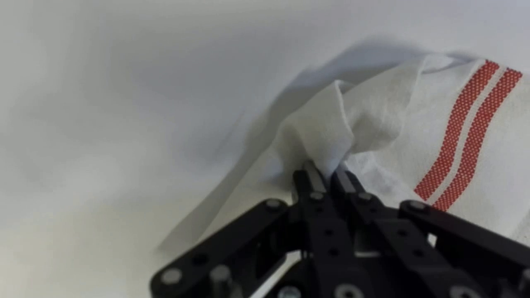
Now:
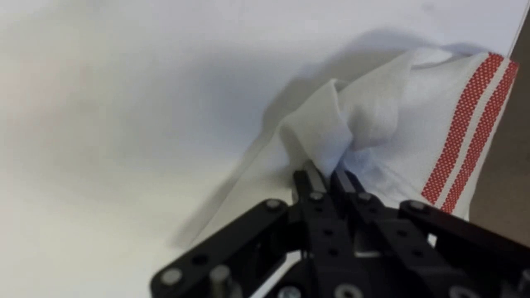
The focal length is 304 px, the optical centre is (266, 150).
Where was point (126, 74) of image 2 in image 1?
out of view
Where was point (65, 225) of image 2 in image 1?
hidden
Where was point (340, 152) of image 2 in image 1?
moved
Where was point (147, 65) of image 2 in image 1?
out of view
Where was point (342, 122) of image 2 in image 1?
moved
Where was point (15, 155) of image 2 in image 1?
hidden
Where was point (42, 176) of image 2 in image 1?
hidden
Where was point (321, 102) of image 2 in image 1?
moved
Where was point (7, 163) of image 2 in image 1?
hidden
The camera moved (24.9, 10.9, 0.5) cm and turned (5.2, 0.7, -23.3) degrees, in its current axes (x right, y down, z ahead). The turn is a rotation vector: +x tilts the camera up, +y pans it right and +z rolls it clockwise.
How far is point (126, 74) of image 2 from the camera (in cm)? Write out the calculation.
Same point in image 1: out of view, so can't triangulate
Depth ≈ 17.0 cm
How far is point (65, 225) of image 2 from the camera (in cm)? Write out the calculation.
Same point in image 1: hidden, so can't triangulate
Depth ≈ 19.8 cm
